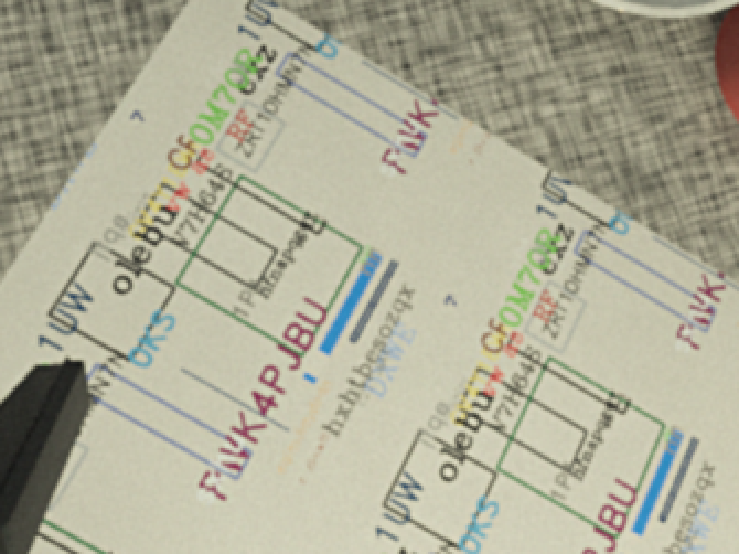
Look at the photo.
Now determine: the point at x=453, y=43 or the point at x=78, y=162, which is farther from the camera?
point at x=453, y=43
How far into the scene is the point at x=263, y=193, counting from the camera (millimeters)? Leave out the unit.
213
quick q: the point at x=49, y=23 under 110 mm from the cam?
No
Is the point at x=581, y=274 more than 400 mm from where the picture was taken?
No
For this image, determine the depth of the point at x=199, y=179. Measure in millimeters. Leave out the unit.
209
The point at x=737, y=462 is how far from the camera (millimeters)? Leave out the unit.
240
